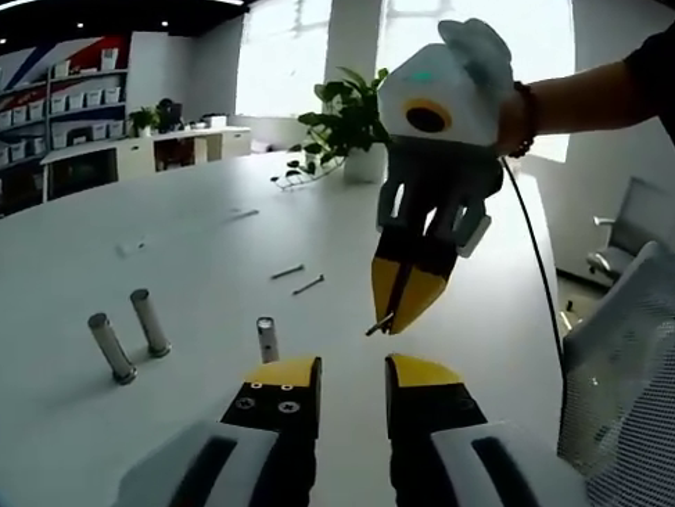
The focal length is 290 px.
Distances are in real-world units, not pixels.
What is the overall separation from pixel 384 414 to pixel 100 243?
52.3cm

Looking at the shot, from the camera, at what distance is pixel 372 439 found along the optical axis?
0.605 ft

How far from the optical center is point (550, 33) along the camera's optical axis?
1.342 m

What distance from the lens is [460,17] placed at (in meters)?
1.740

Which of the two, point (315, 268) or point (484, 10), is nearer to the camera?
point (315, 268)

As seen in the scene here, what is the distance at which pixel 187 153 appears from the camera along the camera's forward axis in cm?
313.2

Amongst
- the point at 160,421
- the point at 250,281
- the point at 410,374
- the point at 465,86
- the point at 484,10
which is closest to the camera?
the point at 410,374

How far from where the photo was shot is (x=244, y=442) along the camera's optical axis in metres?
0.054

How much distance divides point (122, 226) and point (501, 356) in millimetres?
656

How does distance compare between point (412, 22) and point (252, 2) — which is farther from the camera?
point (252, 2)

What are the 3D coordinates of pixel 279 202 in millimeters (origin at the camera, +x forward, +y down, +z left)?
(652, -114, 133)

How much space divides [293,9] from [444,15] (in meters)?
2.085

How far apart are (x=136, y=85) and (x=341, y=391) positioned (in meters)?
5.488

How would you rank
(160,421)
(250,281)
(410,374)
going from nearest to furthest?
(410,374) → (160,421) → (250,281)

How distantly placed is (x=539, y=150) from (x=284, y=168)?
197.3 centimetres

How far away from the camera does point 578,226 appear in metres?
1.731

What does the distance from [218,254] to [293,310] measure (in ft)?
0.575

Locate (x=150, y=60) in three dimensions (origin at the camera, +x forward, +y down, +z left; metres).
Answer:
(3.449, -3.220, 3.302)

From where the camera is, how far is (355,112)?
756mm

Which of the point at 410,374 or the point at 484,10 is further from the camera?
the point at 484,10

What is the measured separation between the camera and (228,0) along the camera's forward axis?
2709 millimetres

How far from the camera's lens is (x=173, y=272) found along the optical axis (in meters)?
0.359

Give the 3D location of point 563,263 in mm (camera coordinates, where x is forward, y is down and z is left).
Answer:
(1895, 132, -1856)
